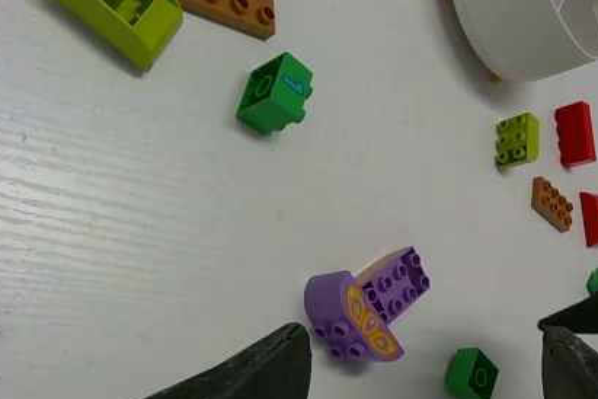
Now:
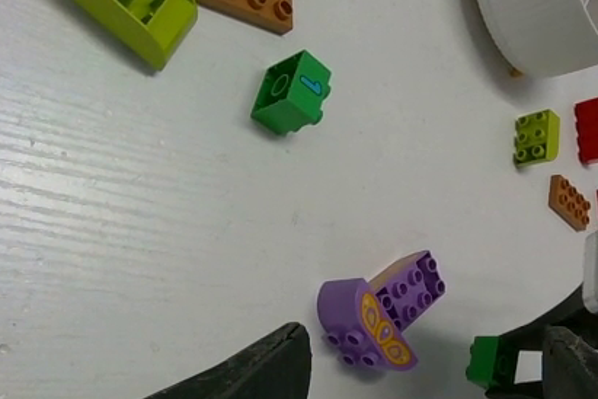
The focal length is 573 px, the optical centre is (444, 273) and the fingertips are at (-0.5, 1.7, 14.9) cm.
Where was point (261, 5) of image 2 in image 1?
[244, 10]
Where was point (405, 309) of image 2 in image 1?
[390, 302]
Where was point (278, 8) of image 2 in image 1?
[261, 13]
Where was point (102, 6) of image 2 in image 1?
[91, 9]
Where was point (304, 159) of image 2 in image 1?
[289, 158]
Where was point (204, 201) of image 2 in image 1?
[192, 197]
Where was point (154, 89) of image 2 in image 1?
[142, 89]
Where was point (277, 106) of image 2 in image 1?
[261, 105]
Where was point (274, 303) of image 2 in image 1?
[262, 296]
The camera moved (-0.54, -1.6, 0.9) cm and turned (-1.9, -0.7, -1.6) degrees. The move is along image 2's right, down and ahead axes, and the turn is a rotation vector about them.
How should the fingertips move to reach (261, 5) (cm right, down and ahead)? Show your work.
Same point in image 1: (244, 10)
Lens distortion: small
Without the rotation = (244, 10) rotated by (1.9, 0.7, 1.6) degrees = (256, -18)
Disparity in y = -18 - 5 = -23 px
Pixels from centre = -18 - 273 = -291 px
Depth = (focal length × move down - pixels from centre × move ahead) / disparity = (573 × (-1.6) - (-291) × 0.9) / (-23) = (-916.8 - (-261.9)) / (-23) = -654.9 / (-23) = 28.5 cm
Right of the camera ≈ -9.2 cm
Down from the camera ≈ -13.5 cm
Offset = (right, down, depth) - fingertips = (-9.2, -13.5, 28.5) - (-0.5, 1.7, 14.9) = (-8.7, -15.2, 13.6) cm
Between the fingers? no
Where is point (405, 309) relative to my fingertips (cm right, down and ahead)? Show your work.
Same point in image 1: (390, 302)
Lens distortion: small
Without the rotation = (390, 302) rotated by (1.9, 0.7, 1.6) degrees = (397, 282)
Disparity in y = 282 - 309 = -27 px
Pixels from centre = 282 - 273 = 9 px
Depth = (focal length × move down - pixels from centre × move ahead) / disparity = (573 × (-1.6) - 9 × 0.9) / (-27) = (-916.8 - 8.1) / (-27) = -924.9 / (-27) = 34.3 cm
Right of the camera = (x - centre x) × depth / focal length = (405 - 444) × 34.3 / 573 = -2.3 cm
Down from the camera = (y - centre y) × depth / focal length = (309 - 273) × 34.3 / 573 = 2.2 cm
Offset = (right, down, depth) - fingertips = (-2.3, 2.2, 34.3) - (-0.5, 1.7, 14.9) = (-1.8, 0.5, 19.4) cm
Between the fingers? no
